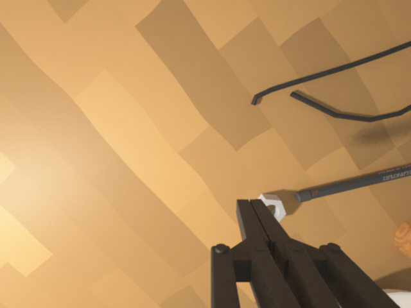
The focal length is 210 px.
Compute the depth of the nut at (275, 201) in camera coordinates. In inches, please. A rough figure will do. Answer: 8 in
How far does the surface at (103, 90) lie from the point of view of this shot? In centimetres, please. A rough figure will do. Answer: 19 cm
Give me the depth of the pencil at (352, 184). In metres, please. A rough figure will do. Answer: 0.20 m
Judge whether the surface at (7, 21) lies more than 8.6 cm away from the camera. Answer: Yes
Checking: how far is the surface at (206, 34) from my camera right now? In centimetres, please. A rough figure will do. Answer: 18 cm
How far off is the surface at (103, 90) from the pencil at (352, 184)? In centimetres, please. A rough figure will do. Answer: 25 cm
